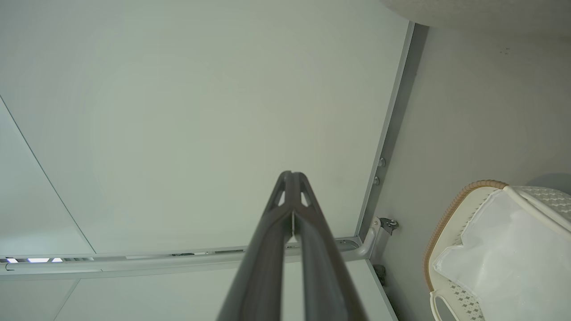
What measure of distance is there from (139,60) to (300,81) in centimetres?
45.1

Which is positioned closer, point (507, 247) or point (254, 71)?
point (507, 247)

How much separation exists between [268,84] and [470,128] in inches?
21.58

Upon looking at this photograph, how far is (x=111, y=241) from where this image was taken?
3.051 ft

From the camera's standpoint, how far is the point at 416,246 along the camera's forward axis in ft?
2.441

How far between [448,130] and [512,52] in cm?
21.7

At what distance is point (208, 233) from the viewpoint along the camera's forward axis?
0.964 m

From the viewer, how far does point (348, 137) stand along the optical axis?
0.788 meters

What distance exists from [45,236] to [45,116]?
0.554 m

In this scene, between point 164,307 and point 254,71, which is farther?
point 164,307

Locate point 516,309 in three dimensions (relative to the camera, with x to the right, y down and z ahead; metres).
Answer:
(0.418, 0.241, 0.366)

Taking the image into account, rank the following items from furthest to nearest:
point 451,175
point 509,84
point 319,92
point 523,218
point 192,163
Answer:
point 192,163 > point 319,92 > point 451,175 > point 509,84 > point 523,218

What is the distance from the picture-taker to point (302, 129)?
2.467ft

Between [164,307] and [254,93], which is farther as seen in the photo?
[164,307]

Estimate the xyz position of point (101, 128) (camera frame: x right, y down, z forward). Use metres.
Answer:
(-0.568, -0.149, 0.665)

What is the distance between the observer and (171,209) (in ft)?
2.848

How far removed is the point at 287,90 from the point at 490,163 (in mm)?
550

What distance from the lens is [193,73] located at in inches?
24.47

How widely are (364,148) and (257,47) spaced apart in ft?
1.631

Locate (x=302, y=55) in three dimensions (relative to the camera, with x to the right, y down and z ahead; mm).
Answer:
(50, -349, 627)

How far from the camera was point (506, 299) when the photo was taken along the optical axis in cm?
38.8

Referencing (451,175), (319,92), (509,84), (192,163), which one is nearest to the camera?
(509,84)

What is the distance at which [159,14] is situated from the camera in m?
0.536
